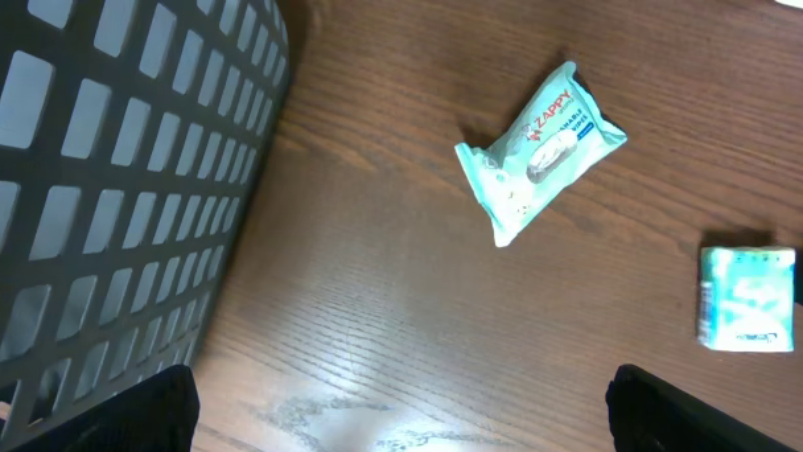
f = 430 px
Question: Depth reading at the grey basket at (128, 87), in inches? Round it. Format: JSON
Answer: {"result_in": 6}

Question: What would it take, sideways and vertically, for the arm to point at the packet at (560, 138), in inches? Round it. Format: JSON Use signs: + is left and down.
Answer: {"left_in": -4, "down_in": 0}

Question: How far is the teal tissue pack at (745, 323) from the end effector fingertips, in inches? Round it. Format: JSON
Answer: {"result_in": 13}

Question: On which side, left or right, of the fingers is the grey basket at (128, 87)? Format: JSON
Answer: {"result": "left"}

Question: Tell me how much farther the gripper must advance to line up with the packet at (560, 138). [inches] Round it. Format: JSON
Answer: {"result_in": 9}

